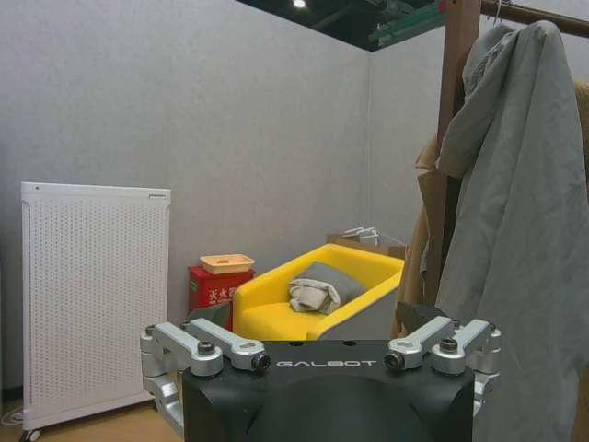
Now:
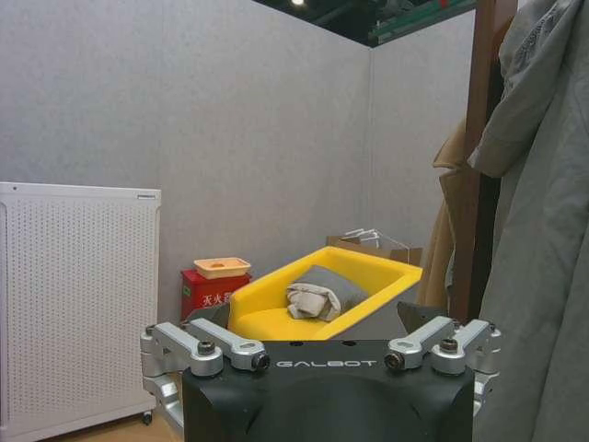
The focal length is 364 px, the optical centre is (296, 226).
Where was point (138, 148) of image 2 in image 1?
[148, 150]
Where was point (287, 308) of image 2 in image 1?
[289, 303]
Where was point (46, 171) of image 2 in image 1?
[62, 172]
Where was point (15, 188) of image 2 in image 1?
[37, 188]
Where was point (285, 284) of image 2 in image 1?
[287, 280]
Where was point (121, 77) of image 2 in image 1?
[132, 83]
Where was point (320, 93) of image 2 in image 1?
[321, 96]
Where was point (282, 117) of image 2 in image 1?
[284, 119]
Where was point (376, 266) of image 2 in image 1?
[374, 262]
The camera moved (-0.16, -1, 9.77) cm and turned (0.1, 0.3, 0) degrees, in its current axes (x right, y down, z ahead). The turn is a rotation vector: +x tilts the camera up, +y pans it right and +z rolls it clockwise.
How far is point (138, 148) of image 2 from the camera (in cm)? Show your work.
Same point in image 1: (148, 150)
Lens distortion: small
Corrected for the turn = (148, 150) rotated by (-0.1, -0.3, 0) degrees = (146, 151)
Shift in x = 146 - 138 = 8 px, too small to triangulate
Depth by eye ≈ 188.0 cm
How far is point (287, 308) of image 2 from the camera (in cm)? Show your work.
Same point in image 1: (289, 303)
Lens distortion: small
Corrected for the turn = (289, 303) rotated by (-0.1, -0.3, 0) degrees = (287, 304)
Shift in y = 304 - 308 = -4 px, too small to triangulate
Depth by eye ≈ 197.2 cm
